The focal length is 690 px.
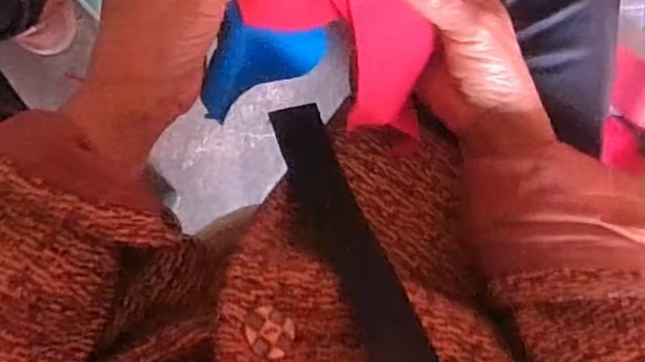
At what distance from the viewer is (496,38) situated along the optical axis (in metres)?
0.375

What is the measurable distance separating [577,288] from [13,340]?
0.265 metres

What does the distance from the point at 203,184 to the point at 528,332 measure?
52.6 cm

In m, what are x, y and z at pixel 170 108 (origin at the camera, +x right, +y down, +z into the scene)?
(-0.071, -0.035, 0.323)

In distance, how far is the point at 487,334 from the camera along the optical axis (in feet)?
1.179

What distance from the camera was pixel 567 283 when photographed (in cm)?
35.2

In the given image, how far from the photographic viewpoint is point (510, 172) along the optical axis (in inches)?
14.72

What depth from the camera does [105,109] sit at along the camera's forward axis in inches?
12.05

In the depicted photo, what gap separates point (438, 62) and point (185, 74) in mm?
160

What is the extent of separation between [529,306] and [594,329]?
0.108 ft

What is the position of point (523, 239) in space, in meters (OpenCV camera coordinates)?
(0.104, 0.029, 0.361)

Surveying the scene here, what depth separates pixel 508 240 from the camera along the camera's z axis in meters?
0.363

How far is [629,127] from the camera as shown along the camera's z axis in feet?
1.972

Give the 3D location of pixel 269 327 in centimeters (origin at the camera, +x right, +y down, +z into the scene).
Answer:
(-2.5, 6.9, 33.9)

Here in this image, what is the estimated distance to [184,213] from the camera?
80.8cm

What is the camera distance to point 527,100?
1.273 ft

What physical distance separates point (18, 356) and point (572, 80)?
338 millimetres
